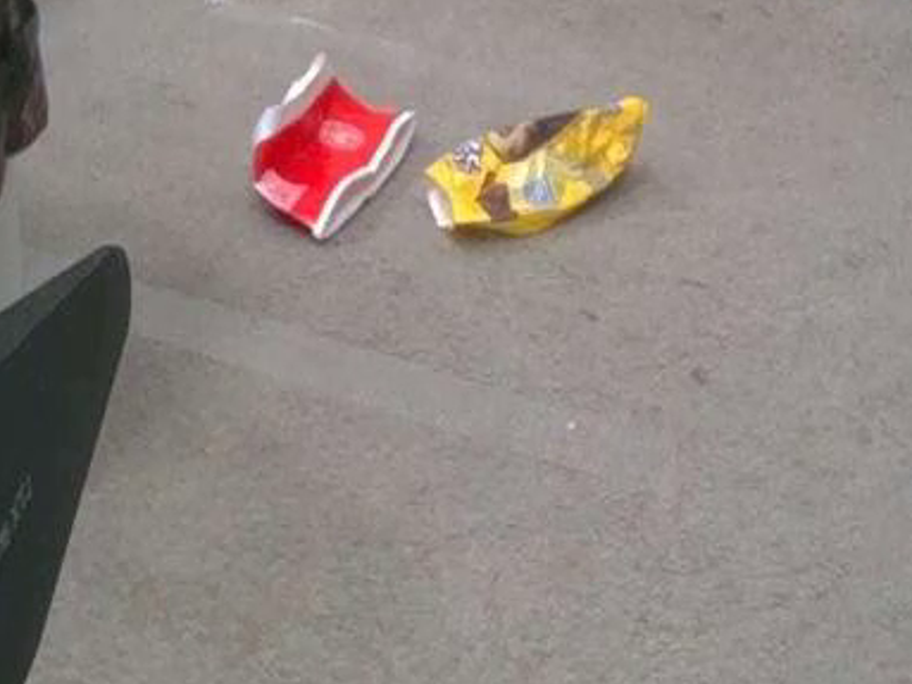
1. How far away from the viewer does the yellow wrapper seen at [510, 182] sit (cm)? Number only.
93.0
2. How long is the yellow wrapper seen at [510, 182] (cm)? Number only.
18.2
